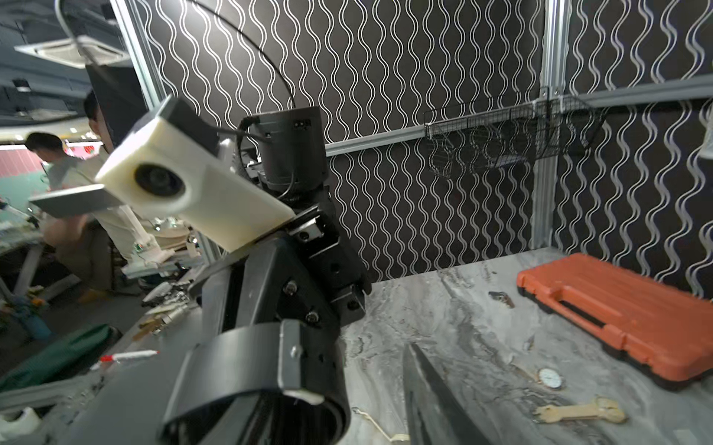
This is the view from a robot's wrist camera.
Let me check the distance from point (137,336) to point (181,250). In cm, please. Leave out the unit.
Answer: 57.0
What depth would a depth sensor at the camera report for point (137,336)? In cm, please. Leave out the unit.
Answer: 71.2
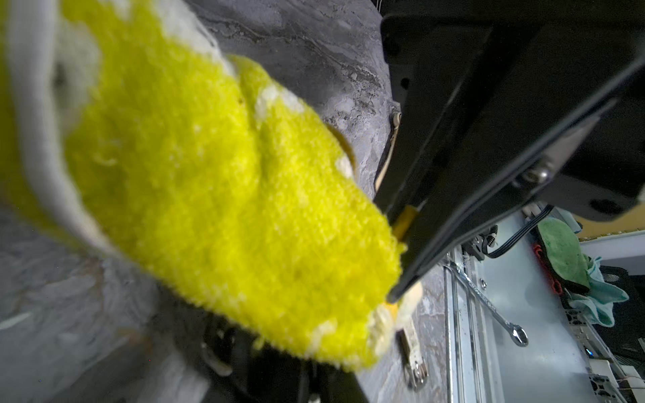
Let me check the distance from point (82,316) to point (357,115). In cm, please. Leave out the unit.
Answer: 24.4
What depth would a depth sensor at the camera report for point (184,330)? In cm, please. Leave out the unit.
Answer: 9.0
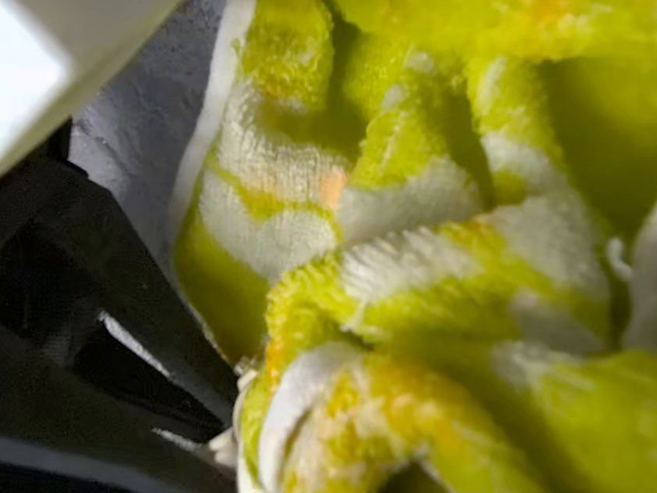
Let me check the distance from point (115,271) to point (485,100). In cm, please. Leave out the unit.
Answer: 9.1
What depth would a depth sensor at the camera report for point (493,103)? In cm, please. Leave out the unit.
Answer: 8.3
